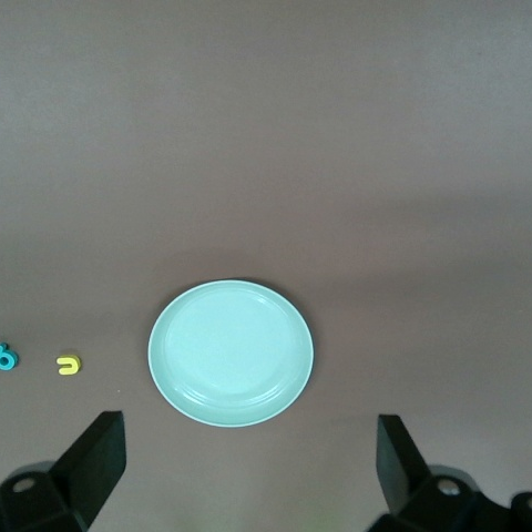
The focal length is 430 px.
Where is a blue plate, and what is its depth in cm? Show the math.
Position in the image: (229, 351)
Edge pixels: (149, 353), (313, 353)
Size in pixels = 313 - 149 = 164 px
True size ≈ 19.7 cm
Depth = focal length * true size / size in pixels = 430 * 19.7 / 164 = 51.7 cm
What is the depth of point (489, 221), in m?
0.51
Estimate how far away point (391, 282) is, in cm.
52.7
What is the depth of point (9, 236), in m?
0.48
